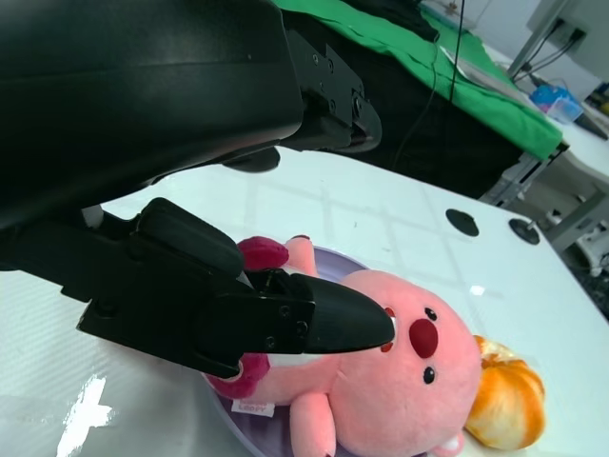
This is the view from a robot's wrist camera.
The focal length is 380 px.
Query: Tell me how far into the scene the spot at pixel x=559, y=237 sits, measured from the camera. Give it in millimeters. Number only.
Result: 1161
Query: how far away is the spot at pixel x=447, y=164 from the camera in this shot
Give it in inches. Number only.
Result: 33.9
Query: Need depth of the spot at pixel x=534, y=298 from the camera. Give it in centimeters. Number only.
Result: 48.9
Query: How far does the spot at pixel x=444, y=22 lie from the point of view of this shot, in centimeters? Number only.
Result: 125.5
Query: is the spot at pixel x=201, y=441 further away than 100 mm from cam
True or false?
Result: True
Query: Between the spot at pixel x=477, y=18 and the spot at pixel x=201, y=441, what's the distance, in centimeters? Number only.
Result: 197.5
